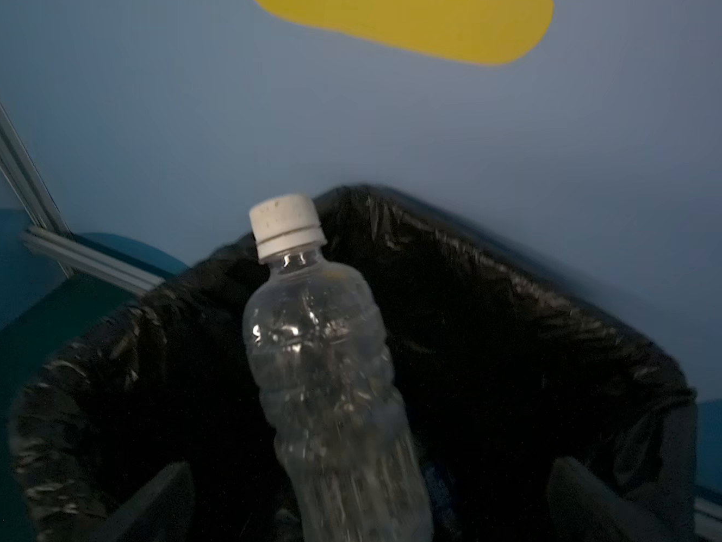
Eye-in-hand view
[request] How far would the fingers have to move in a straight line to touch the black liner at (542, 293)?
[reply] 242 mm.
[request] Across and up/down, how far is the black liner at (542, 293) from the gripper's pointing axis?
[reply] Right by 144 mm; down by 57 mm.
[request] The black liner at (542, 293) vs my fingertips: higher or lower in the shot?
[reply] Higher.
